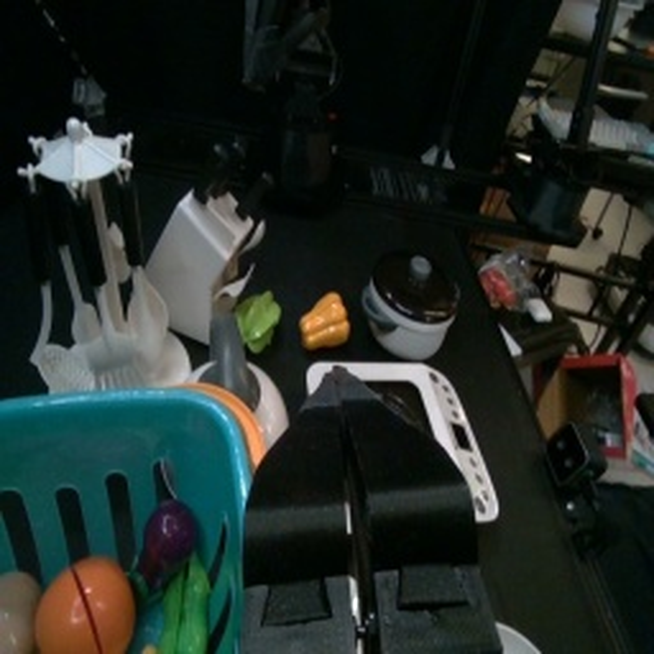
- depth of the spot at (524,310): 1.006 m.
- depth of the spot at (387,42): 0.817 m.
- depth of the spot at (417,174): 0.904 m.
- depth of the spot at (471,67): 0.858 m.
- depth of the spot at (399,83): 0.861 m.
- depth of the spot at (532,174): 0.849 m.
